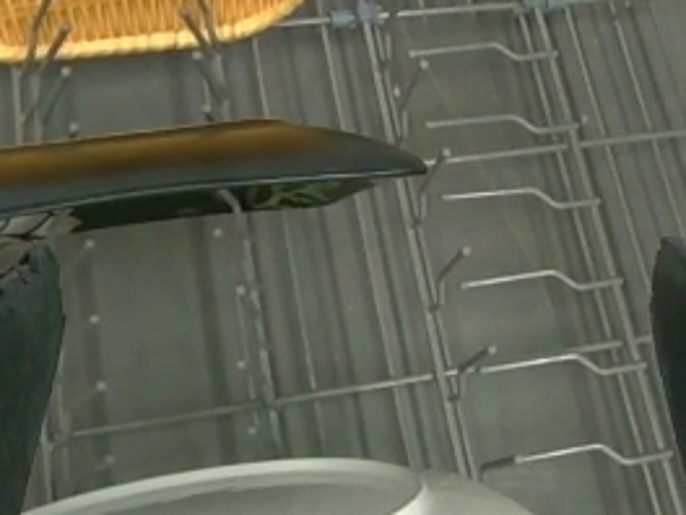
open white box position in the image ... No open white box visible.
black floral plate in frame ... Yes.
